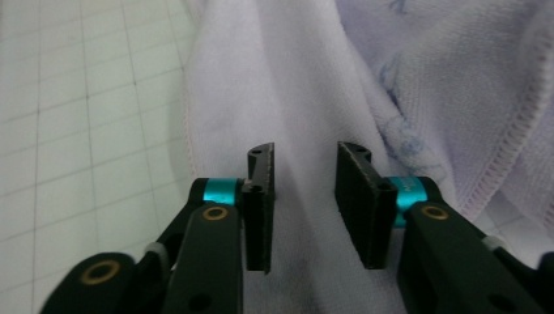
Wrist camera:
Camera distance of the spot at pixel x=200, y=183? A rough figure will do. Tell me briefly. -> Maybe 8 centimeters.
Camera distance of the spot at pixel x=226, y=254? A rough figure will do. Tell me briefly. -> Maybe 6 centimeters.
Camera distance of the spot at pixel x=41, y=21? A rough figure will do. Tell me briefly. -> Maybe 16 centimeters.
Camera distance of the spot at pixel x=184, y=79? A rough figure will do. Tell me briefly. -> Maybe 13 centimeters.
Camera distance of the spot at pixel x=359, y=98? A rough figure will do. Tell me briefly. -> Maybe 10 centimeters.
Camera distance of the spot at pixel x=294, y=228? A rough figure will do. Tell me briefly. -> Maybe 9 centimeters.
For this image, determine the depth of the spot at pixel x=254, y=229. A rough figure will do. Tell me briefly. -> Estimated at 7 centimeters.
